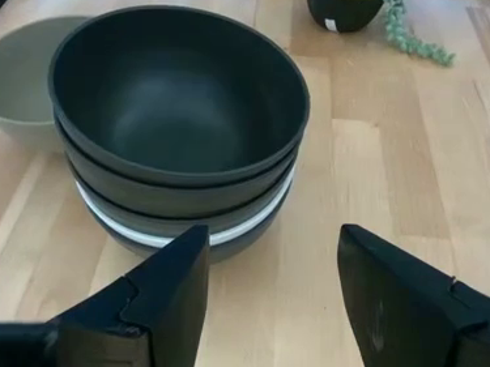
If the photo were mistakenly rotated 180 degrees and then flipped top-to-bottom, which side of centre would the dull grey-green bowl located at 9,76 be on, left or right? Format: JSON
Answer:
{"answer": "right"}
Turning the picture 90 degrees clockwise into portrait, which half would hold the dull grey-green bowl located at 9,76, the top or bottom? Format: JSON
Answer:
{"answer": "top"}
